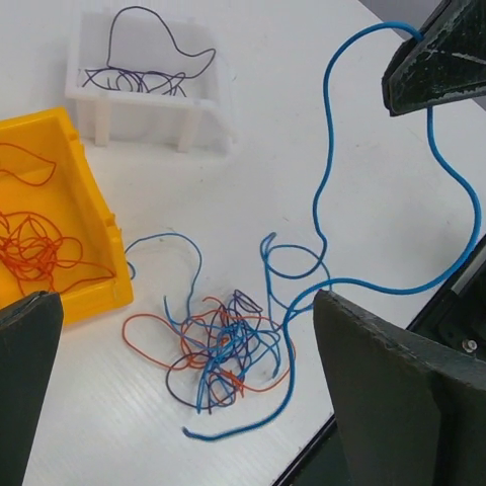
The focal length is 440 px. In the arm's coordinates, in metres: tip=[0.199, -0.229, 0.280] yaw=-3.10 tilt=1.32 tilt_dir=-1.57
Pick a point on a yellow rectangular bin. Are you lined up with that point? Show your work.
Yellow rectangular bin: at (30, 220)
Going straight down, the gripper lands at: (131, 394)
Error right in the image ≈ -0.108 m
Error up in the image ≈ 0.155 m
Image right, in the arm's axes = (cos(yaw), sin(yaw)) = (cos(-3.10), sin(-3.10)) = (-0.999, -0.042)
Image up, in the arm's axes = (-sin(yaw), cos(yaw)) = (0.042, -0.999)
Move = error right × image right + error up × image up = -0.108 × (-0.999, -0.042) + 0.155 × (0.042, -0.999) = (0.114, -0.150) m
Goal = tip + move = (0.199, -0.229) + (0.114, -0.150) = (0.313, -0.379) m
Distance to move = √(0.114² + (-0.150)²) = 0.188 m
Lined up (within 0.02 m)? 0.188 ≥ 0.02, so no
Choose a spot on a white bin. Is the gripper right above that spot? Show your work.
White bin: at (185, 120)
Going straight down, the gripper lands at: (131, 394)
Error right in the image ≈ 0.033 m
Error up in the image ≈ 0.257 m
Image right, in the arm's axes = (cos(yaw), sin(yaw)) = (cos(-3.10), sin(-3.10)) = (-0.999, -0.042)
Image up, in the arm's axes = (-sin(yaw), cos(yaw)) = (0.042, -0.999)
Move = error right × image right + error up × image up = 0.033 × (-0.999, -0.042) + 0.257 × (0.042, -0.999) = (-0.022, -0.258) m
Goal = tip + move = (0.199, -0.229) + (-0.022, -0.258) = (0.177, -0.487) m
Distance to move = √((-0.022)² + (-0.258)²) = 0.259 m
Lined up (within 0.02 m)? 0.259 ≥ 0.02, so no
